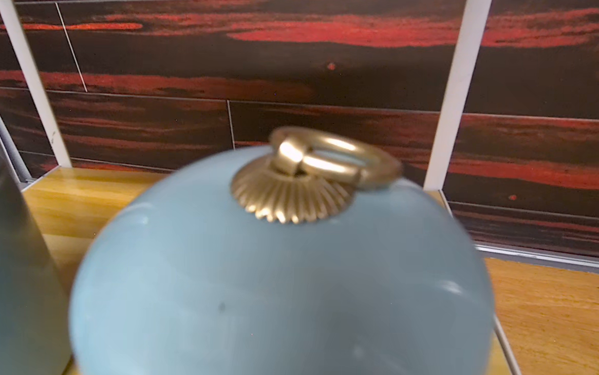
I want to know how far the spot at (86, 177) is from the camera. Give it in cm. 24.7 centimetres.
Find the depth of the spot at (107, 120). Give it in cm. 50.4 centimetres.
Compute the depth of the spot at (203, 125) in camera coordinates. Give it in cm. 47.3 centimetres.
Of the spot at (5, 291) and the spot at (247, 78), which is a longer way from the camera? The spot at (247, 78).
